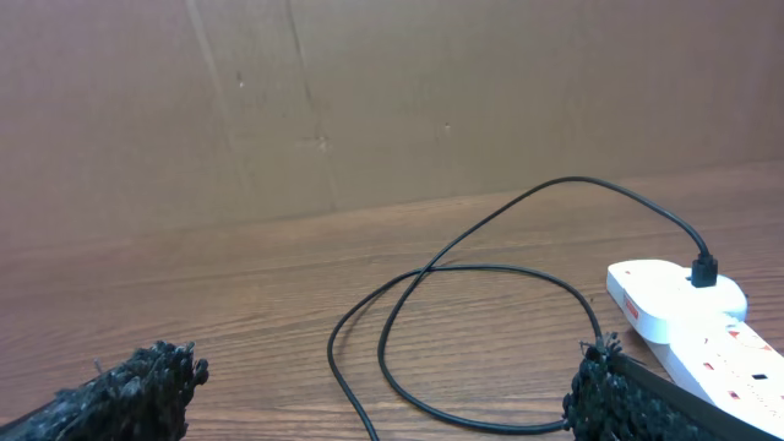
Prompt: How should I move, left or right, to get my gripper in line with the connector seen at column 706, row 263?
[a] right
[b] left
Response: a

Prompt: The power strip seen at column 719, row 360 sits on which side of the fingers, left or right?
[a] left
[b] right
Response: b

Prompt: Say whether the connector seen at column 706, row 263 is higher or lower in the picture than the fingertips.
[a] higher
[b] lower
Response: a

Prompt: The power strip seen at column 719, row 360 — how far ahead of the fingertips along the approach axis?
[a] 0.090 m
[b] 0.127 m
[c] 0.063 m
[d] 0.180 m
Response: b

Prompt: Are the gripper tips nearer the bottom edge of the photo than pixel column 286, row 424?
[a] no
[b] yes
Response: a

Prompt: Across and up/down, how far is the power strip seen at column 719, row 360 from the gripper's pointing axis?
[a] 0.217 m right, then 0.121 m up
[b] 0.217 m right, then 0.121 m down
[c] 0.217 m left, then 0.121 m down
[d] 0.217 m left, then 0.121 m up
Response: b

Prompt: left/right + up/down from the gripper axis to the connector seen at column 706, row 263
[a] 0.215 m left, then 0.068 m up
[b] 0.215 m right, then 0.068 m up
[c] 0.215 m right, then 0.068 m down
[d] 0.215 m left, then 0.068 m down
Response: c

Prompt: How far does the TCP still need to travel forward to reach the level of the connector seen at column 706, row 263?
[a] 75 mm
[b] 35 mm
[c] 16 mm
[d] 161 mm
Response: d

